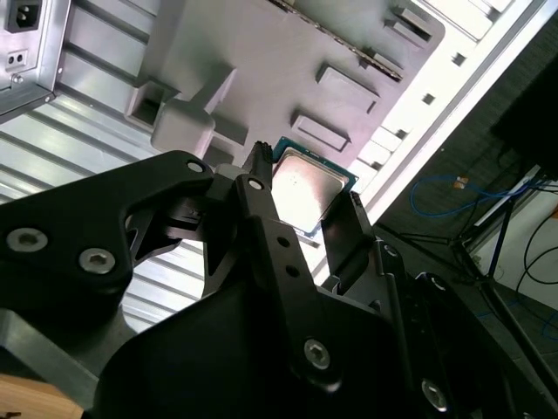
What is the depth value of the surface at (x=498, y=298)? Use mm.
1061
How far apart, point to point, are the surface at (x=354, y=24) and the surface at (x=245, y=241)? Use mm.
259
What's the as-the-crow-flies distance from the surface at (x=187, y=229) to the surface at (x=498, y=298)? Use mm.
1218
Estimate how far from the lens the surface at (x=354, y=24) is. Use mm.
284
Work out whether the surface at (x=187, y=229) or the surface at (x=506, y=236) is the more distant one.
surface at (x=506, y=236)
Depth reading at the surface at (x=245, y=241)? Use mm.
93
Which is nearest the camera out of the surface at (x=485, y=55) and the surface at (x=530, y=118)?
surface at (x=485, y=55)
